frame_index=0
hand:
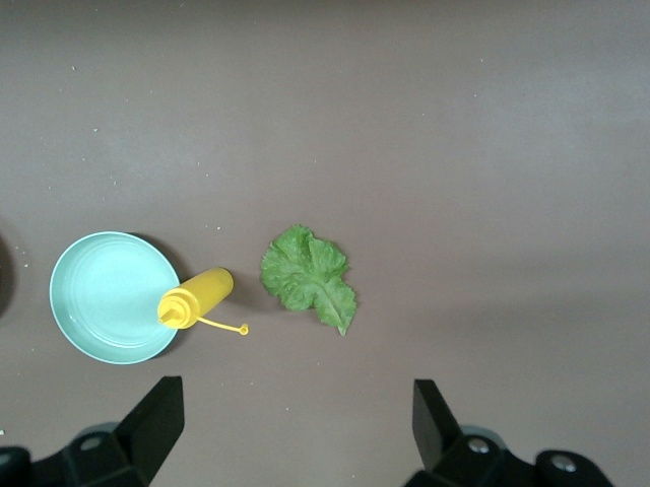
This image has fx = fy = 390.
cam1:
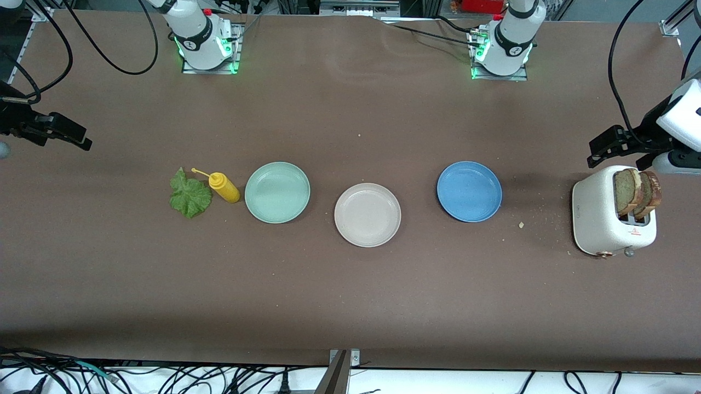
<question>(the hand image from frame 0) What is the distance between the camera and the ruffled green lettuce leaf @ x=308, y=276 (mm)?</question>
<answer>Looks like 558 millimeters.</answer>
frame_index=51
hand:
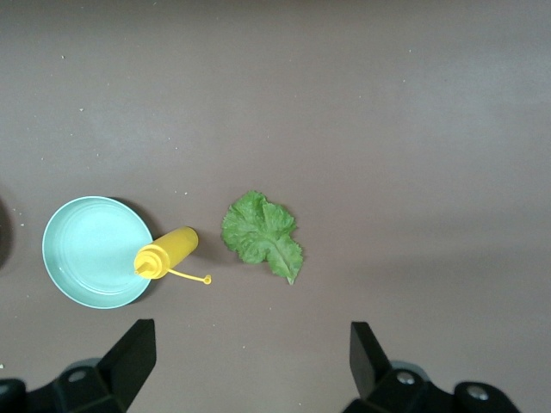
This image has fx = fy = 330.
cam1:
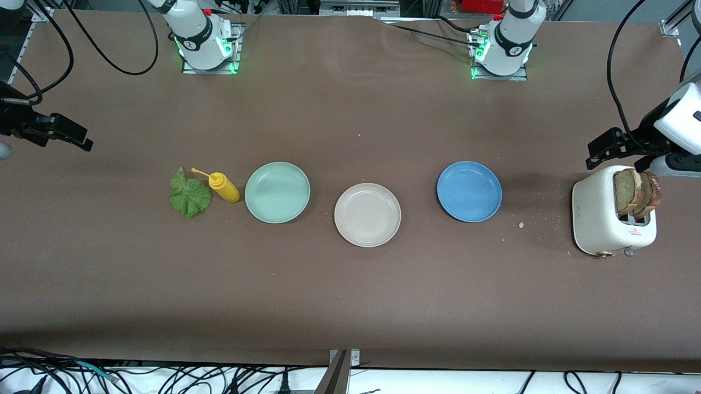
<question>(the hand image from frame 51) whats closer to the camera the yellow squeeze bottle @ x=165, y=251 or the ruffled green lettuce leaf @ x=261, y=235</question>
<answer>The yellow squeeze bottle is the nearer one.</answer>
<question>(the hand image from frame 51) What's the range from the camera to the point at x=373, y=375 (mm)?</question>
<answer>It's 114 millimeters away.</answer>
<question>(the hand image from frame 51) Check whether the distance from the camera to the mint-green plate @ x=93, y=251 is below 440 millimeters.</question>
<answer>No</answer>
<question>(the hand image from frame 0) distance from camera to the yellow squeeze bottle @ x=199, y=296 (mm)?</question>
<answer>About 454 millimeters.</answer>
